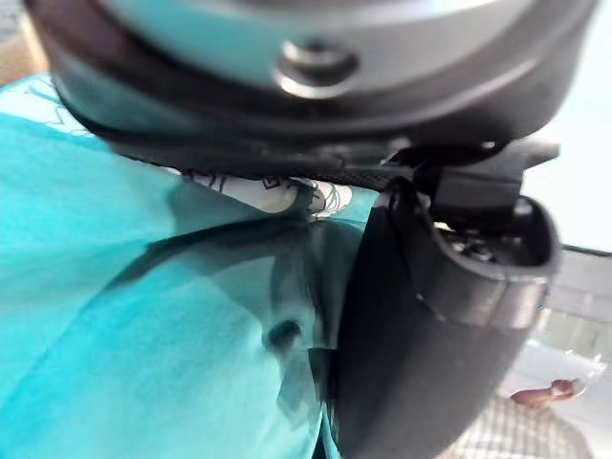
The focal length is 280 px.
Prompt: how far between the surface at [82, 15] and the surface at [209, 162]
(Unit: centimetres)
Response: 3.1 cm

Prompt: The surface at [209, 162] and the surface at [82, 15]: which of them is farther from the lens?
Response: the surface at [209, 162]

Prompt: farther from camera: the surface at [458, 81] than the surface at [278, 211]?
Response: no

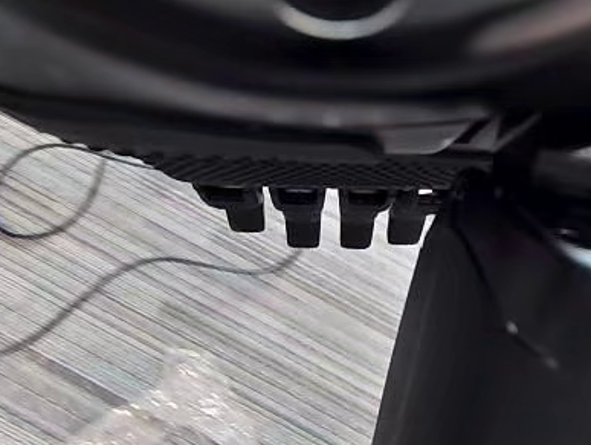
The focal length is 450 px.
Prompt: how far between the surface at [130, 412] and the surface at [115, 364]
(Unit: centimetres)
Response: 6.3 cm

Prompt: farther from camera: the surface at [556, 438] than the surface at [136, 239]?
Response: no

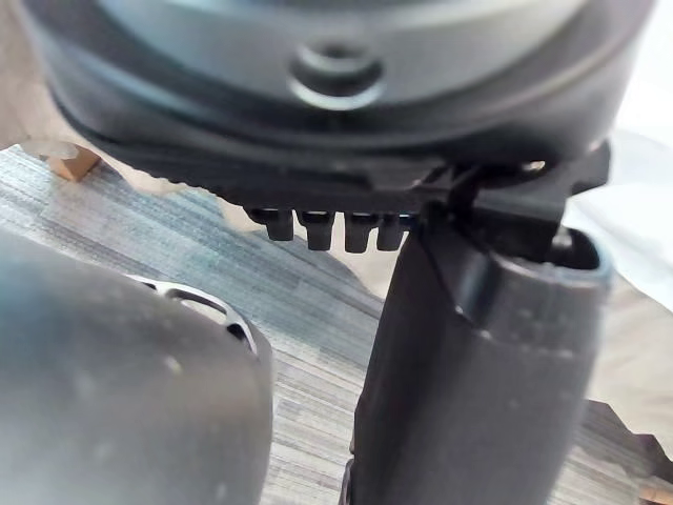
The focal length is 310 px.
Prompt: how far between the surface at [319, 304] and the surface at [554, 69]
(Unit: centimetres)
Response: 64.4 cm

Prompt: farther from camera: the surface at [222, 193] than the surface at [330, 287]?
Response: no

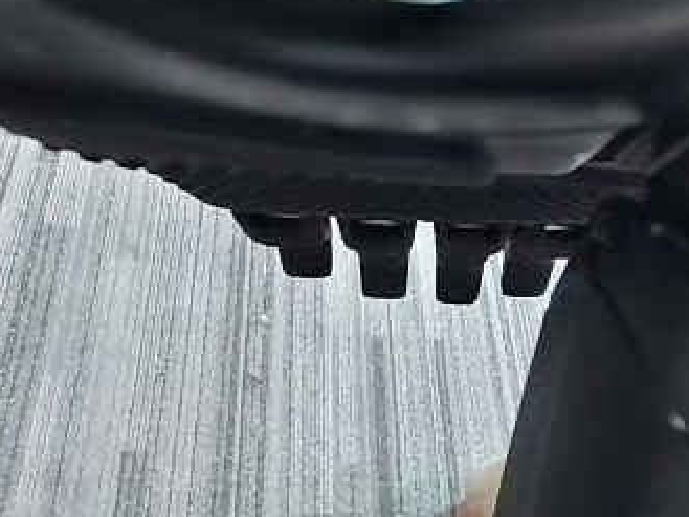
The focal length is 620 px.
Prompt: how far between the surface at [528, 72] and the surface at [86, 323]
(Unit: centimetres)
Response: 67.7 cm

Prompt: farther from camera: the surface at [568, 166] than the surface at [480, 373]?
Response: no

